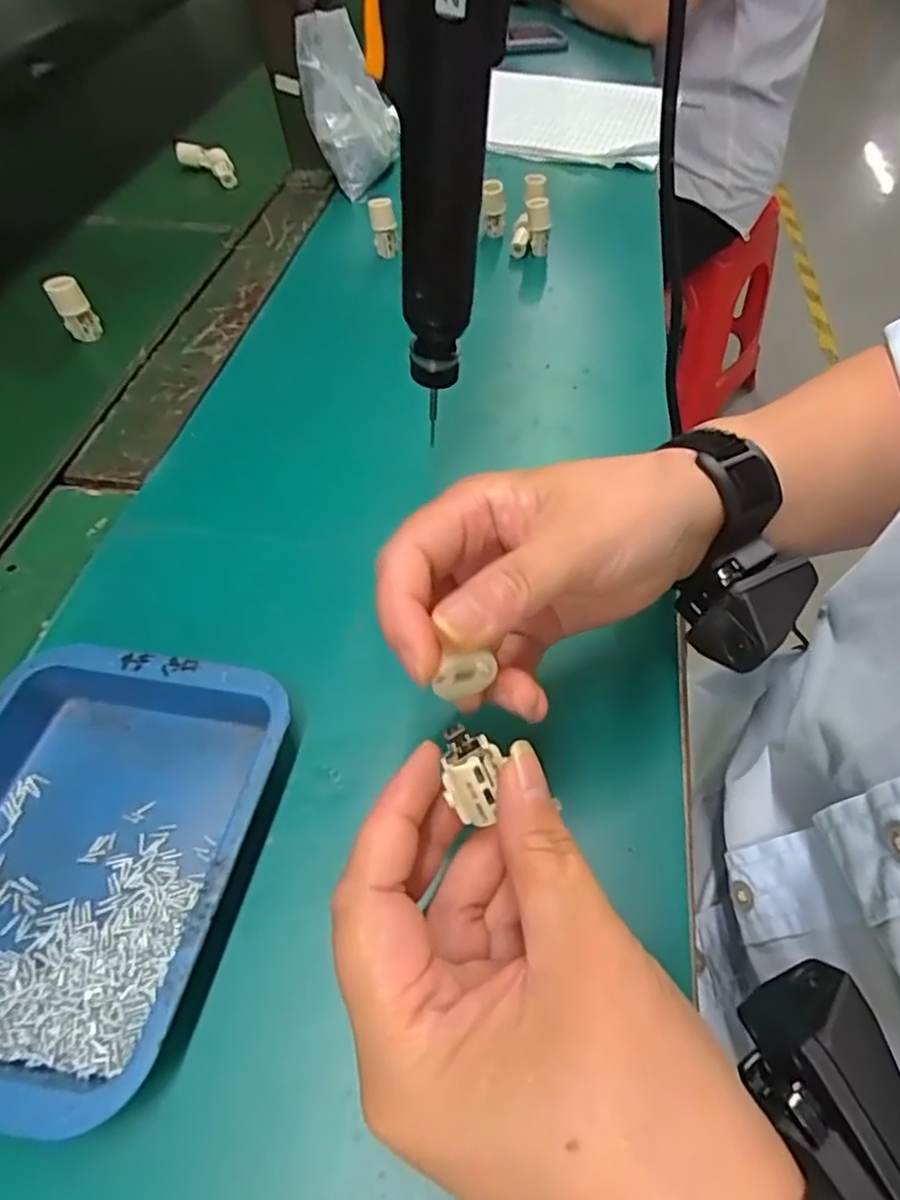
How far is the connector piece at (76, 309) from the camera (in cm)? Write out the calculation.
Edge pixels: (54, 276), (94, 342)
Actual span ≈ 5.4 cm
Span in the image = √((94 − 54)² + (342 − 276)²) = 77 px
Focal length ≈ 660 px
Distance from the camera = focal length × actual span / span in the image = 660 × 5.4 / 77 = 46.3 cm
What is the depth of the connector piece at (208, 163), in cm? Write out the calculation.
Edge pixels: (174, 145), (238, 179)
Actual span ≈ 6.9 cm
Span in the image = √((238 − 174)² + (179 − 145)²) = 72 px
Distance from the camera = focal length × actual span / span in the image = 660 × 6.9 / 72 = 63.2 cm
